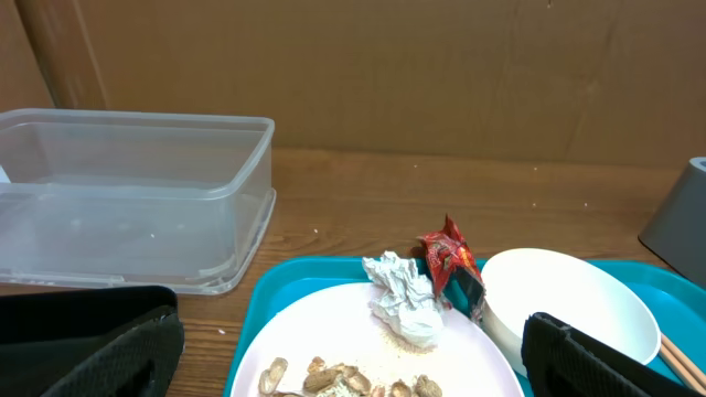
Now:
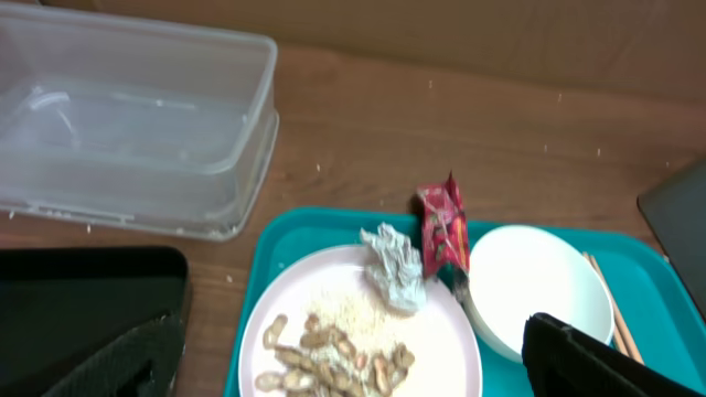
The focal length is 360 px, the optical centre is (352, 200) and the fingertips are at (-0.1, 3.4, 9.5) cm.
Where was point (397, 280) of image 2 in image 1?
[407, 301]
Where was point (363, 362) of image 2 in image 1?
[380, 395]
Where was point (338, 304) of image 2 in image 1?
[344, 342]
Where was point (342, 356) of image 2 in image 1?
[354, 394]
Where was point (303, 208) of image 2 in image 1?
[302, 258]
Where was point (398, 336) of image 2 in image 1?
[418, 370]
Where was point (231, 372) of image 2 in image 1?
out of view
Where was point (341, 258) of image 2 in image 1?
[344, 296]
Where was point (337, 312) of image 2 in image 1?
[344, 350]
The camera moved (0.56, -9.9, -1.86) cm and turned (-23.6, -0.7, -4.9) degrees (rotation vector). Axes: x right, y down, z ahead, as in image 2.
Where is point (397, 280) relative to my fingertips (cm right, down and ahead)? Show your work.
In image 1: (407, 301)
Lens distortion: small
Corrected for the turn = (407, 301) rotated by (23.6, 0.7, 4.9) degrees = (408, 154)
Shift in y = 154 − 280 = -126 px
Pixels from centre = 154 − 200 = -46 px
Depth = (focal length × move down − pixels from centre × move ahead) ÷ shift = (360 × (-9.9) − (-46) × (-1.86)) ÷ (-126) = (-3564 − 85.56) ÷ (-126) = -3649.56 ÷ (-126) = 29.0 cm
Right of the camera = (x − centre x) × depth ÷ focal length = (397 − 352) × 29.0 ÷ 360 = 3.6 cm
Down from the camera = (y − centre y) × depth ÷ focal length = (280 − 200) × 29.0 ÷ 360 = 6.4 cm
Offset = (right, down, depth) − fingertips = (3.6, 6.4, 29.0) − (-0.1, 3.4, 9.5) = (3.7, 3.0, 19.5) cm
Between the fingers? no
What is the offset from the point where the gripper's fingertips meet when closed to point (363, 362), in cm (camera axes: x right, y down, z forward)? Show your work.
In image 1: (380, 395)
Lens distortion: small
Corrected for the turn = (380, 395) rotated by (23.6, 0.7, 4.9) degrees = (372, 232)
Shift in y = 232 − 362 = -130 px
Pixels from centre = 232 − 200 = 32 px
Depth = (focal length × move down − pixels from centre × move ahead) ÷ shift = (360 × (-9.9) − 32 × (-1.86)) ÷ (-130) = (-3564 − (-59.52)) ÷ (-130) = -3504.48 ÷ (-130) = 27.0 cm
Right of the camera = (x − centre x) × depth ÷ focal length = (363 − 352) × 27.0 ÷ 360 = 0.8 cm
Down from the camera = (y − centre y) × depth ÷ focal length = (362 − 200) × 27.0 ÷ 360 = 12.2 cm
Offset = (right, down, depth) − fingertips = (0.8, 12.2, 27.0) − (-0.1, 3.4, 9.5) = (0.9, 8.8, 17.5) cm
Between the fingers? no
